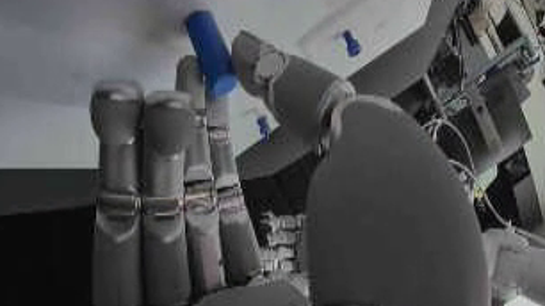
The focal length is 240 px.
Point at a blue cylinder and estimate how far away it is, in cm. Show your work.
Position in the image: (216, 64)
Opposite edges: (198, 11), (226, 94)
Size in the image = √((226 - 198)² + (94 - 11)²) = 88 px
Actual size ≈ 4.6 cm
Depth = focal length × actual size / size in the image = 240 × 4.6 / 88 = 12.5 cm
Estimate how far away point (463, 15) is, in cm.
94.5
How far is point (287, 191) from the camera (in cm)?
153.0
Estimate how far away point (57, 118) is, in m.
0.135
